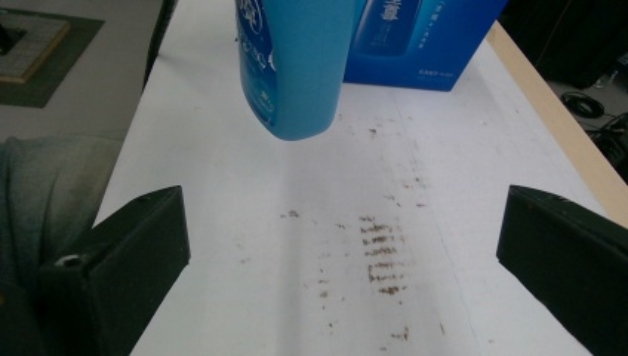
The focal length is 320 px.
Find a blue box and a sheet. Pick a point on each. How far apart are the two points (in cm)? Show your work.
Blue box: pixel (422, 45), depth ~ 37.6 cm
Sheet: pixel (222, 184), depth ~ 29.8 cm
Gap in the image plane ~ 26.7 cm
Depth gap = 37.6 - 29.8 = 7.8 cm
Straight-line distance = sqrt(gap in the image plane**2 + depth gap**2) = sqrt(26.7**2 + 7.8**2) = 27.8 cm
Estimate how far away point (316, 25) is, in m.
0.130
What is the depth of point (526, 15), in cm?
137.2
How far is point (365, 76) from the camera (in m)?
0.407
